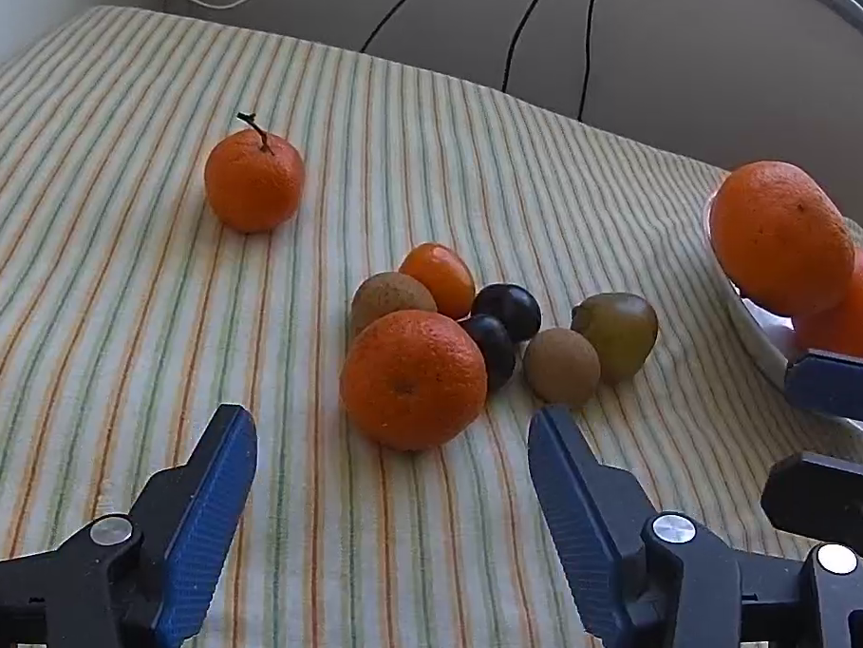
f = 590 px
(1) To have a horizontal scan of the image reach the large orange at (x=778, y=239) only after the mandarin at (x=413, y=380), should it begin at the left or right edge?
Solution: Left
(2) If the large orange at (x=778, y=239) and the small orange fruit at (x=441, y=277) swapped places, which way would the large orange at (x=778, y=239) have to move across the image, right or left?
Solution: Left
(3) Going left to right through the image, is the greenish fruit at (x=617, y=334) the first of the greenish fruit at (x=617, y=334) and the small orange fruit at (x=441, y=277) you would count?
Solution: No
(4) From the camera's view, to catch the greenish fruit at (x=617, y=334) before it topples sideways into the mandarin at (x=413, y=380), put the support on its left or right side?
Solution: Left
